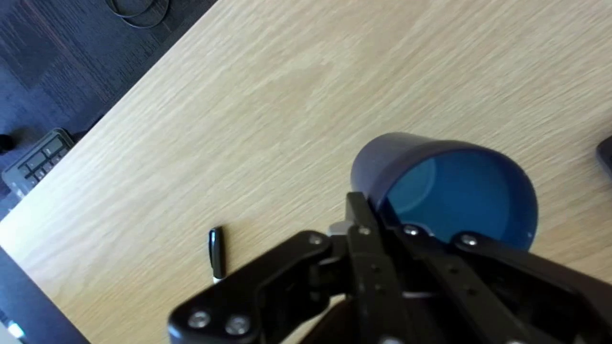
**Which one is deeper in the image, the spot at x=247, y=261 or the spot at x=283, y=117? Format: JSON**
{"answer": "spot at x=247, y=261"}

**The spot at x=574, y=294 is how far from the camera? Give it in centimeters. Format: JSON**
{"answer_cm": 9.5}

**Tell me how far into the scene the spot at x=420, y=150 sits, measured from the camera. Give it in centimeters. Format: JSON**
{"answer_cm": 15.4}

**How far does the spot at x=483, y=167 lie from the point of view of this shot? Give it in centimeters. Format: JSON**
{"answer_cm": 18.2}

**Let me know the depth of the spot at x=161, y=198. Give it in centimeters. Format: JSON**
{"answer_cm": 33.6}

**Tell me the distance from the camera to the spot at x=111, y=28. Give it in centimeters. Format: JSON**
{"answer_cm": 108.0}

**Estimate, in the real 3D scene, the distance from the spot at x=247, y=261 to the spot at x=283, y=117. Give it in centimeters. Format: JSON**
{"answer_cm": 14.4}

